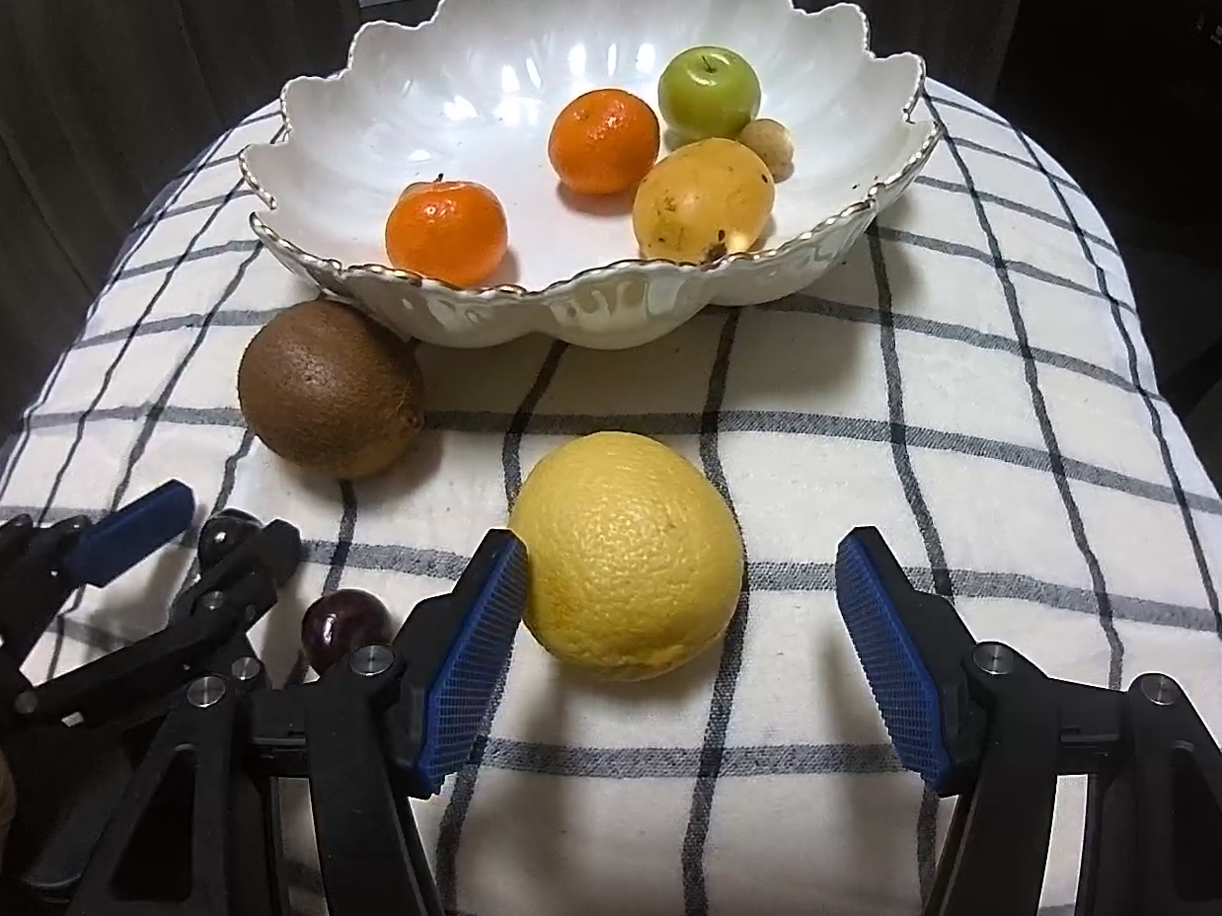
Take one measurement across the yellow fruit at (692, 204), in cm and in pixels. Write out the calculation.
Real size ~ 5.4 cm
Edge pixels: (631, 222), (773, 182)
Apparent size = sqrt((773 - 631)**2 + (222 - 182)**2) = 148 px
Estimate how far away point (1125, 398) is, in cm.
20.3
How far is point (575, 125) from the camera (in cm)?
22.9
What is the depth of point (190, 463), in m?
0.176
